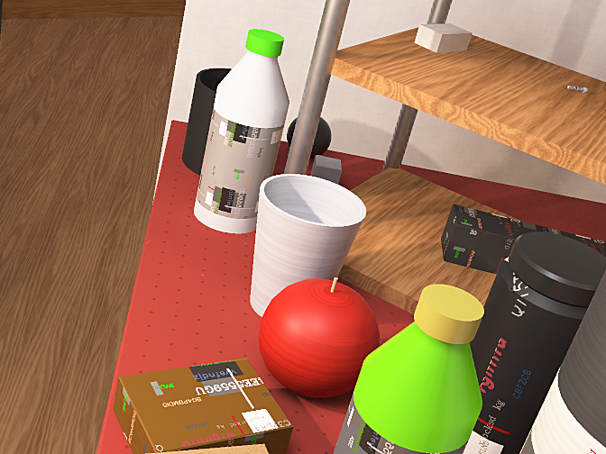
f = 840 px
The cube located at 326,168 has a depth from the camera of 0.848 m.
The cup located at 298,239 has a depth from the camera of 0.585 m.
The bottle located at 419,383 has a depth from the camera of 0.387 m.
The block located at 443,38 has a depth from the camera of 0.737 m.
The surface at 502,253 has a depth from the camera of 0.744 m.
